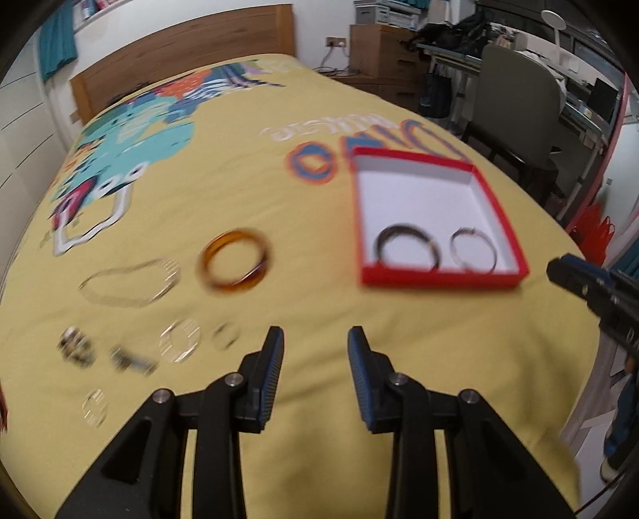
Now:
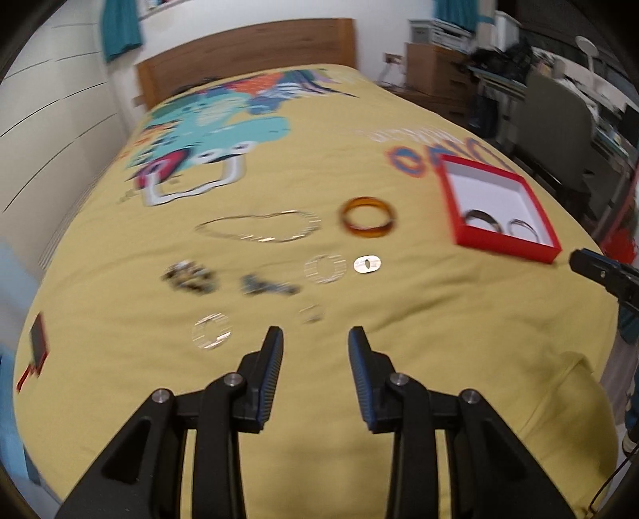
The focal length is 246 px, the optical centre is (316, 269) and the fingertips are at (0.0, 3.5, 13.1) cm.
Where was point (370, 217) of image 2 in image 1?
[237, 260]
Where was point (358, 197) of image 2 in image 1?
[229, 231]
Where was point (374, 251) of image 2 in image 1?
[233, 315]
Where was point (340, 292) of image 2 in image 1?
[191, 373]
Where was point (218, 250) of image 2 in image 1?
[94, 314]
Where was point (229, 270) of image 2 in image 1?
[102, 339]
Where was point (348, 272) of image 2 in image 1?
[200, 346]
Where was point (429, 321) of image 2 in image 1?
[301, 416]
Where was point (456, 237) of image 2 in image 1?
[360, 278]
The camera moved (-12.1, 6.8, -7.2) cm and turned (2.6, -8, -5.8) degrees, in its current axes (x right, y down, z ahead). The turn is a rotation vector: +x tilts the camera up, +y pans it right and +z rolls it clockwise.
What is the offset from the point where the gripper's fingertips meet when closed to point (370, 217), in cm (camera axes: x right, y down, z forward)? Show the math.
In image 1: (237, 260)
Lens distortion: small
Corrected for the turn = (237, 260) rotated by (-2.6, 8, 5.8) degrees = (274, 265)
Disparity in x = 274 − 370 = -96 px
Pixels from centre = 274 − 316 = -42 px
Depth = (focal length × move right − pixels from centre × move ahead) / disparity = (246 × (-12.1) − (-42) × (-7.2)) / (-96) = (-2976.6 − 302.4) / (-96) = -3279 / (-96) = 34.2 cm
Right of the camera ≈ 7.9 cm
Down from the camera ≈ -7.4 cm
Offset = (right, down, depth) − fingertips = (7.9, -7.4, 34.2) − (0.0, 3.5, 13.1) = (7.9, -10.9, 21.1) cm
Between the fingers? no
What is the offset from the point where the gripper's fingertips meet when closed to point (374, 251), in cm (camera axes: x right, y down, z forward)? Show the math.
In image 1: (233, 315)
Lens distortion: small
Corrected for the turn = (233, 315) rotated by (-2.6, 8, 5.8) degrees = (265, 318)
Disparity in x = 265 − 374 = -109 px
Pixels from centre = 265 − 316 = -51 px
Depth = (focal length × move right − pixels from centre × move ahead) / disparity = (246 × (-12.1) − (-51) × (-7.2)) / (-109) = (-2976.6 − 367.2) / (-109) = -3343.8 / (-109) = 30.7 cm
Right of the camera ≈ 7.4 cm
Down from the camera ≈ -2.3 cm
Offset = (right, down, depth) − fingertips = (7.4, -2.3, 30.7) − (0.0, 3.5, 13.1) = (7.4, -5.8, 17.6) cm
Between the fingers? no
